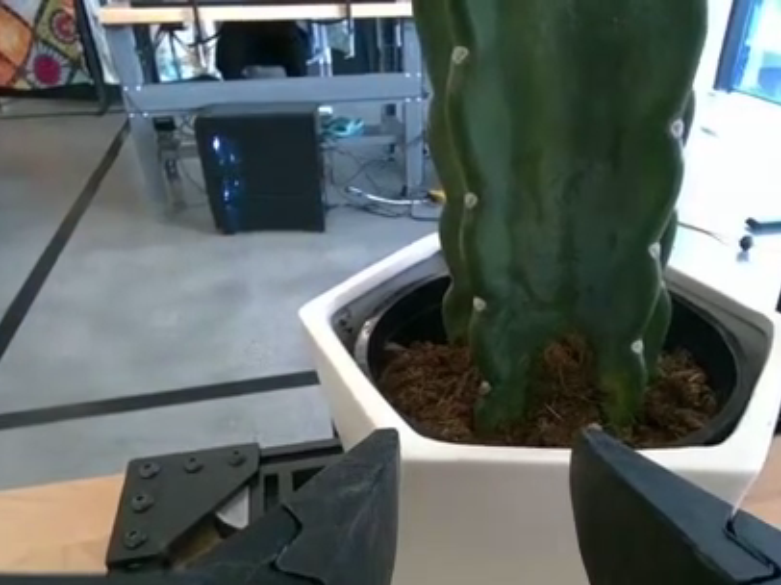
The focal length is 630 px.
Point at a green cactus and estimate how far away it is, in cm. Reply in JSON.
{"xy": [562, 74], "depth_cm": 12.8}
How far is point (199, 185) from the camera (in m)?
3.054
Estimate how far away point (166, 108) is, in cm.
254.1
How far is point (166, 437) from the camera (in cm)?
152.6
